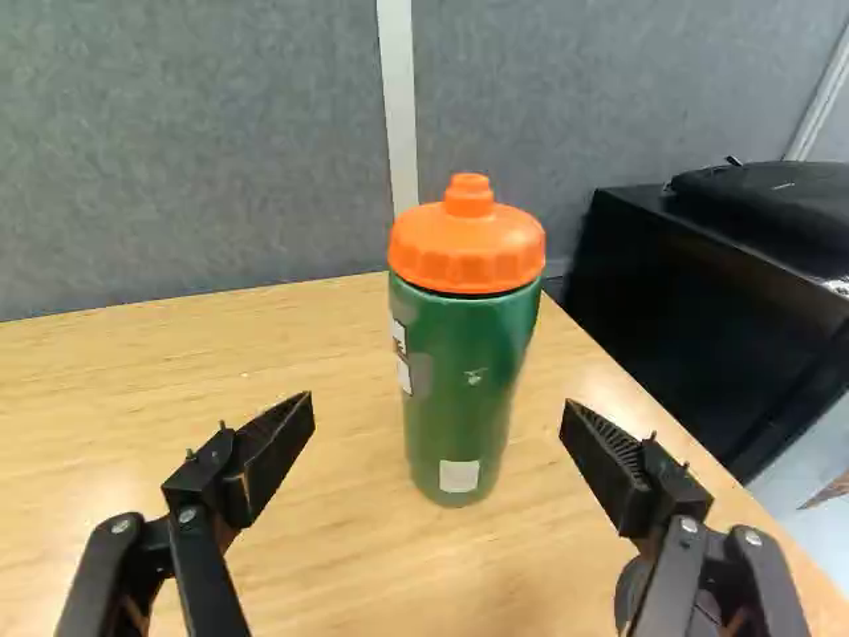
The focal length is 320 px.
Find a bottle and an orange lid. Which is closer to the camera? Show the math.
Bottle: at (462, 370), depth ≈ 13.9 cm
Orange lid: at (467, 252), depth ≈ 11.1 cm
Depths: 11.1 < 13.9
Closer: orange lid
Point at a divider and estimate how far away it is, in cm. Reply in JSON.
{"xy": [187, 146], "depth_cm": 38.2}
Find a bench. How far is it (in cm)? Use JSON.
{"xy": [120, 438], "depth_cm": 27.0}
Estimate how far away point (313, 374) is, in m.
0.33
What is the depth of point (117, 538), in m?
0.09
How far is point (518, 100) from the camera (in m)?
0.46
